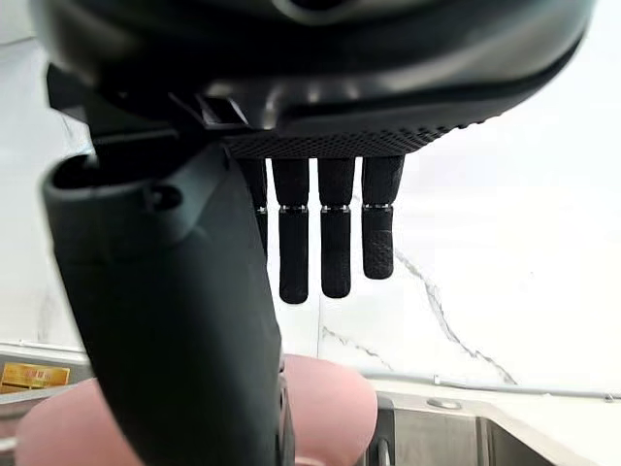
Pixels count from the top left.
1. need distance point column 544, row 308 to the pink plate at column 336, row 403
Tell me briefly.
Just about 35 cm.
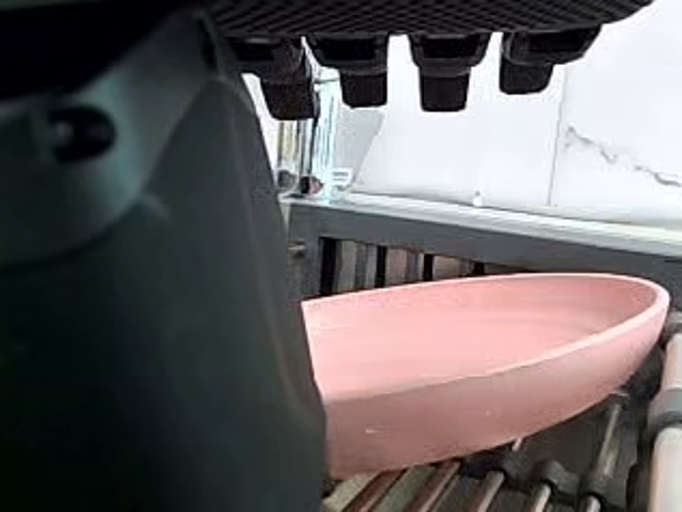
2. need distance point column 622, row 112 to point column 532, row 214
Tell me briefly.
Just about 9 cm.
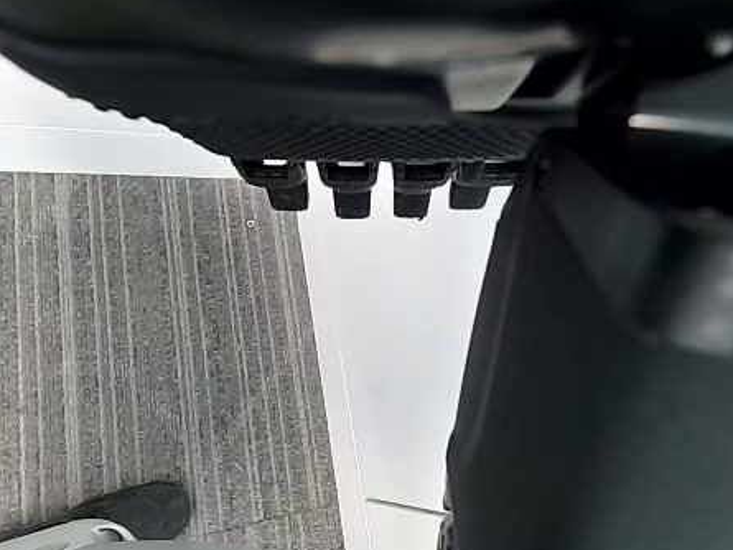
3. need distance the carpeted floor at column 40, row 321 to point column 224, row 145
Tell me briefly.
Just about 59 cm.
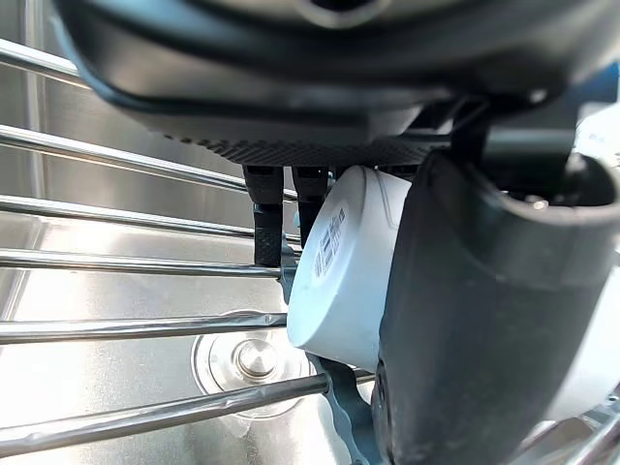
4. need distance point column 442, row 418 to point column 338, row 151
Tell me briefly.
Just about 6 cm.
